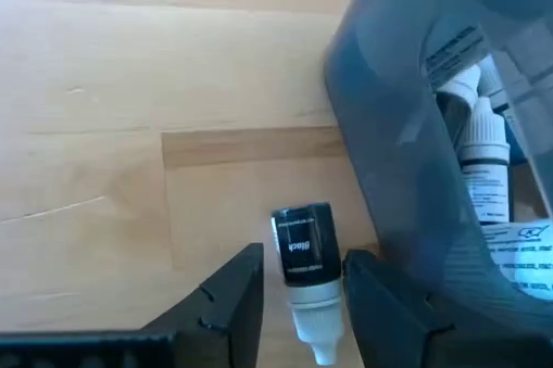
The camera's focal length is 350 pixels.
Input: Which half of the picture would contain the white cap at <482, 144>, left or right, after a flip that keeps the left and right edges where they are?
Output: right
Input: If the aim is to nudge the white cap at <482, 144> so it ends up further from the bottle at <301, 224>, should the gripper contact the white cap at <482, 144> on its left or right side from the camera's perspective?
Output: left
